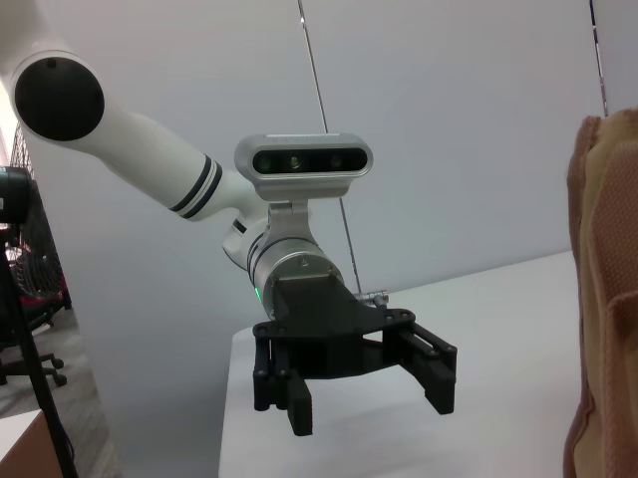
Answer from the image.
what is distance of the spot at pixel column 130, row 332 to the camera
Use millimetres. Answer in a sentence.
The spot at pixel column 130, row 332 sits 831 millimetres from the camera.
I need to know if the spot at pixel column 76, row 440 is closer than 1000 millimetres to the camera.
no
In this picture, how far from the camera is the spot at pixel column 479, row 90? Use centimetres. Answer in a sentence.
The spot at pixel column 479, row 90 appears at a camera distance of 85.6 centimetres.
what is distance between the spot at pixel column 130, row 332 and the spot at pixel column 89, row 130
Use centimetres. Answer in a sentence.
The real-world distance between the spot at pixel column 130, row 332 and the spot at pixel column 89, row 130 is approximately 44.6 centimetres.
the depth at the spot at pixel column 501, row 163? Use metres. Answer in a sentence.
The spot at pixel column 501, row 163 lies at roughly 0.873 metres from the camera.
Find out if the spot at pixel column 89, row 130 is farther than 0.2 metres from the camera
yes
